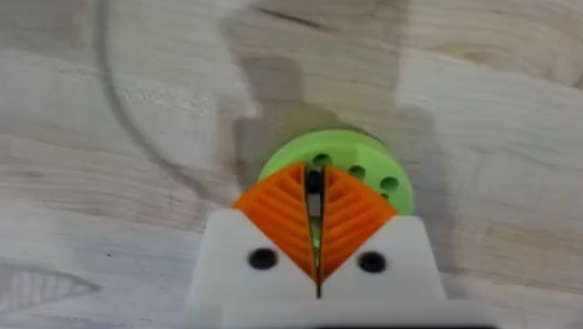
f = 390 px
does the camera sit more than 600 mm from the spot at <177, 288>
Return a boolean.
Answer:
false
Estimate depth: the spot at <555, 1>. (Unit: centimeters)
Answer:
Around 18.3 cm.
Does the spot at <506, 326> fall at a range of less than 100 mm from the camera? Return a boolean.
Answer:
false
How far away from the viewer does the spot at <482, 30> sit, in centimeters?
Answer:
About 18.9 cm from the camera.
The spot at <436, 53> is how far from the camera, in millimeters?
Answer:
I'd estimate 194 mm.
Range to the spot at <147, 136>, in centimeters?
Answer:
The spot at <147, 136> sits about 21.5 cm away.
